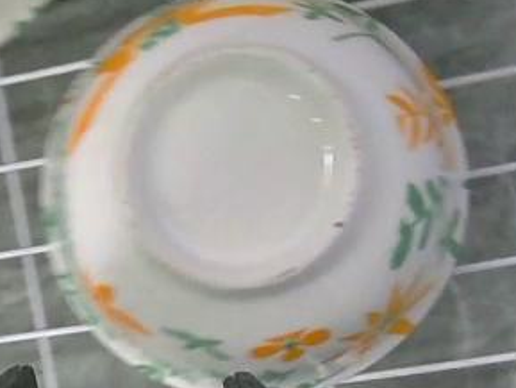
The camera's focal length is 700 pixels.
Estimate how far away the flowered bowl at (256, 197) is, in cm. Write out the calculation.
Physical size ≈ 10.4 cm
Opposite edges: (41, 194), (462, 185)
Apparent size = √((462 - 41)² + (194 - 185)²) = 421 px
Distance = focal length × physical size / apparent size = 700 × 10.4 / 421 = 17.3 cm
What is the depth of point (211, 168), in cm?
16.1
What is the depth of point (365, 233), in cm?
15.8
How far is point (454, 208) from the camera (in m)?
0.17
